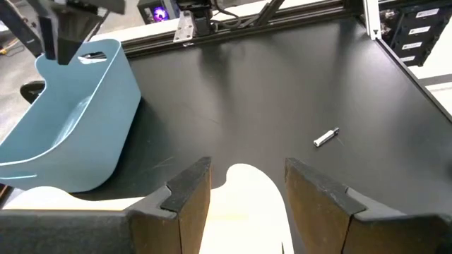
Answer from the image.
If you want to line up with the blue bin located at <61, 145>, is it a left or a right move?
Left.
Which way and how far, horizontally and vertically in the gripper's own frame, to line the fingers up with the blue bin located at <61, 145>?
21.5 centimetres to the left and 5.8 centimetres down.
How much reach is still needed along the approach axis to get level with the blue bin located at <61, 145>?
15.7 centimetres.
